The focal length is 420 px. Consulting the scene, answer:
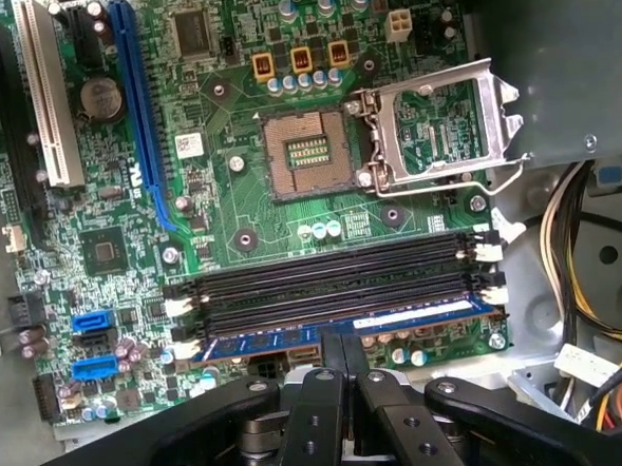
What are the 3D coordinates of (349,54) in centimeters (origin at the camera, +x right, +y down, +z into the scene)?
(1.8, -8.6, 19.9)

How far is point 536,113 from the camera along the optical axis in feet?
0.559

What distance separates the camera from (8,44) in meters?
0.198

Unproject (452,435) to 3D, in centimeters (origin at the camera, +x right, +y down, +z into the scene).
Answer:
(3.5, 5.0, 10.1)

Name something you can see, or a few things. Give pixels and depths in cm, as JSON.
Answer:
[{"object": "ram", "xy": [427, 316], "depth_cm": 18.3}, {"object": "CPU socket", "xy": [305, 150], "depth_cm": 20.7}]

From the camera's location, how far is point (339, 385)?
111 millimetres

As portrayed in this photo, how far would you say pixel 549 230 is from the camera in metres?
0.209

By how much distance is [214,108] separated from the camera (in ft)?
0.675

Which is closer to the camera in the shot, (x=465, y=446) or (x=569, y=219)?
(x=465, y=446)

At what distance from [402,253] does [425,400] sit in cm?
10.6

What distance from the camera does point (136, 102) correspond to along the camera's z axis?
0.650 feet

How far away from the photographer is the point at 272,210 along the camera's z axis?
21.0cm

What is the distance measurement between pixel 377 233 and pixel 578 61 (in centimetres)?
10.8

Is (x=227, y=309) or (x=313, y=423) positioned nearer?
(x=313, y=423)

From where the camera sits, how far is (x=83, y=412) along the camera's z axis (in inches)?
8.43

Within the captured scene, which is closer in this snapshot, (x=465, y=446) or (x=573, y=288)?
(x=465, y=446)

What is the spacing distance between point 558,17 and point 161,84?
6.79 inches
